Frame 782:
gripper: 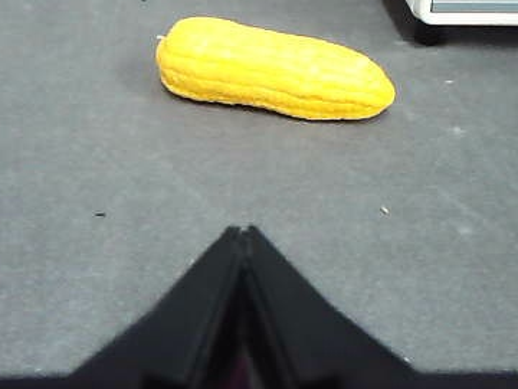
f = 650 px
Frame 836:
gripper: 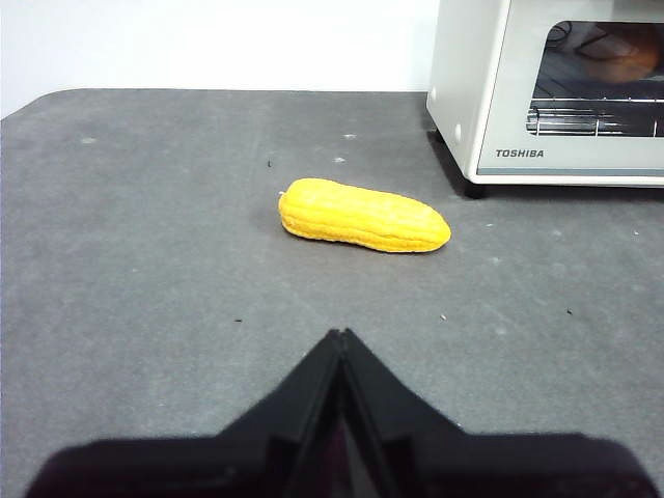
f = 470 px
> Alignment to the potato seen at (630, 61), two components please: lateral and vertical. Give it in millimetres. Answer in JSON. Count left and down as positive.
{"left_mm": -222, "down_mm": -79}
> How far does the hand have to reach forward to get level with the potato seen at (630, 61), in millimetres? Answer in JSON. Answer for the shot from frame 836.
{"value_mm": 285}
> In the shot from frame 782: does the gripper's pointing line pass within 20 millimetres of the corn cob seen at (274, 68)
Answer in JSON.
{"value": false}
